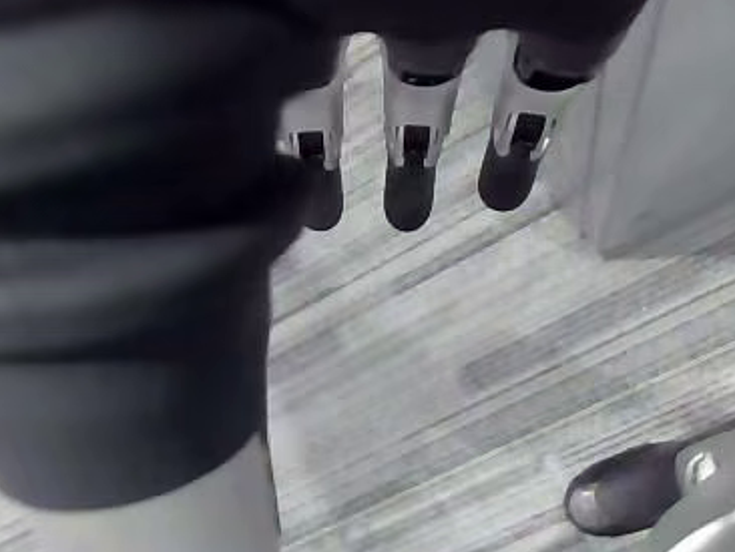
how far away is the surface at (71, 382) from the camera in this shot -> Roughly 5.5 centimetres.
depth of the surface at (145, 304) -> Roughly 5.4 centimetres.
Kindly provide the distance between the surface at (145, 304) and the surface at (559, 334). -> Roughly 58.7 centimetres.
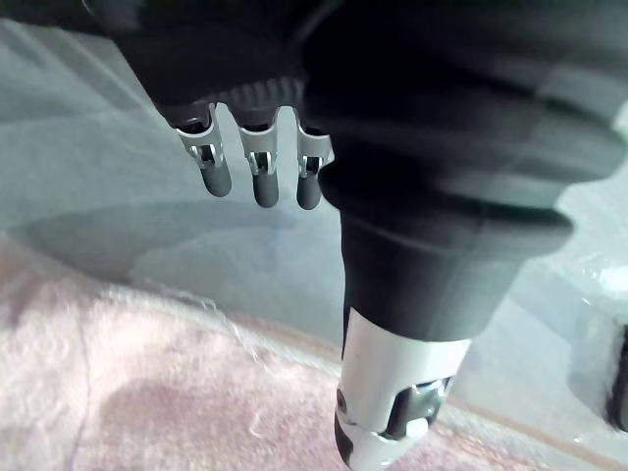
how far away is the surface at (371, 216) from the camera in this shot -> Roughly 5.4 centimetres.
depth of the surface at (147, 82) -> Roughly 8.1 centimetres.
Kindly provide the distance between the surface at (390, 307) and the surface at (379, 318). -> Roughly 0.4 centimetres.
